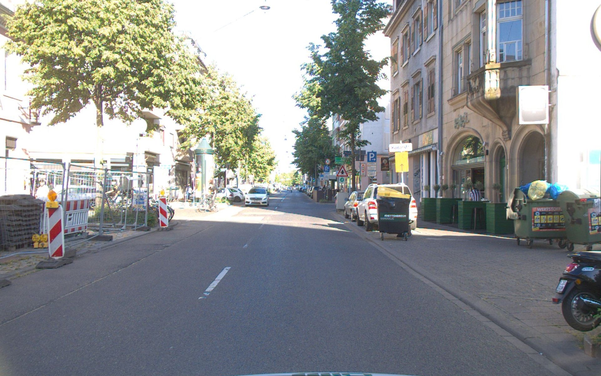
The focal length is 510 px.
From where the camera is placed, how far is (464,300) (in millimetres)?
7272

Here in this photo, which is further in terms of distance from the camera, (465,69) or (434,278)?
(465,69)

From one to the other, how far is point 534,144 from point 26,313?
15348 mm

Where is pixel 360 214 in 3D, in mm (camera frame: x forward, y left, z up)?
(21128, -2299, -1164)

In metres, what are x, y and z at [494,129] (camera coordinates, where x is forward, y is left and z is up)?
(18.26, -6.82, 1.90)

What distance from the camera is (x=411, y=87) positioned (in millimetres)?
30249

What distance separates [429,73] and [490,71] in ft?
35.4

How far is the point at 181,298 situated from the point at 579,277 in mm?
4976

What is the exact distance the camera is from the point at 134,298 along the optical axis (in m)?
7.06

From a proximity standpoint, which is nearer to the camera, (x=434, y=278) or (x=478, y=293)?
(x=478, y=293)

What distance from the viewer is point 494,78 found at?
52.7 ft

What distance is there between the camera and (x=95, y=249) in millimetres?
12448

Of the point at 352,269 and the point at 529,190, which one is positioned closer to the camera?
the point at 352,269

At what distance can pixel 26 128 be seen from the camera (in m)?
23.4

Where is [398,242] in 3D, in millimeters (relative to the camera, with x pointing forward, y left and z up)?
(14730, -2702, -1583)

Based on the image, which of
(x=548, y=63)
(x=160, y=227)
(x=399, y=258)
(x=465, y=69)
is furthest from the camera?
(x=465, y=69)

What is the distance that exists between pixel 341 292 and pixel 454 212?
14684 millimetres

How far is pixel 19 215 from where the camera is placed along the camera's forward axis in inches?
479

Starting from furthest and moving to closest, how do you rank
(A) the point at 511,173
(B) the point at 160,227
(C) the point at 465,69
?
(C) the point at 465,69
(B) the point at 160,227
(A) the point at 511,173

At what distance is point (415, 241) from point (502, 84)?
17.6ft

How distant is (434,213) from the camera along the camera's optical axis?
23.3 m

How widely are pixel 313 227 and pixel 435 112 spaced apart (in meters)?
9.24

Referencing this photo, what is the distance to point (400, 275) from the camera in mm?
9407
